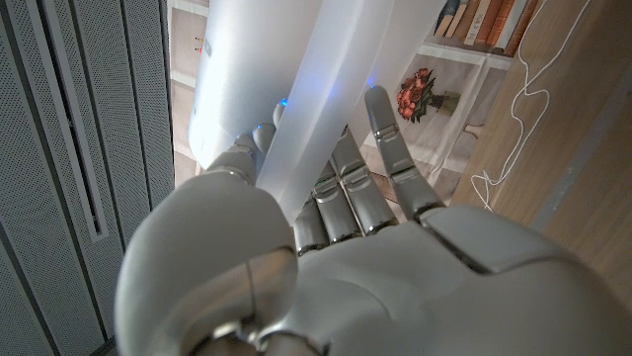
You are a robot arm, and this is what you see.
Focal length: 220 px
Query: how far away is the point at (146, 119) from the camera in this shot
(a) 42.7 centimetres
(b) 126.8 centimetres
(c) 73.6 centimetres
Result: (b)
Query: How far is the point at (160, 55) from me, looking through this camera?
(a) 76.7 centimetres
(b) 126.4 centimetres
Result: (b)
Query: Depth to the point at (110, 100), please.
(a) 110.3 centimetres
(b) 50.8 centimetres
Result: (a)
Query: What's the depth of the point at (528, 46) in this frame?
(a) 16.6 centimetres
(b) 3.9 centimetres
(c) 8.1 centimetres
(d) 34.3 centimetres
Result: (d)
Query: Any idea how far the point at (130, 34) is from the point at (110, 100)?
(a) 33.1 centimetres
(b) 20.1 centimetres
Result: (a)
Query: Estimate how far from the lens the point at (130, 34) is.
(a) 265.8 centimetres
(b) 172.9 centimetres
(c) 112.4 centimetres
(d) 73.1 centimetres
Result: (c)
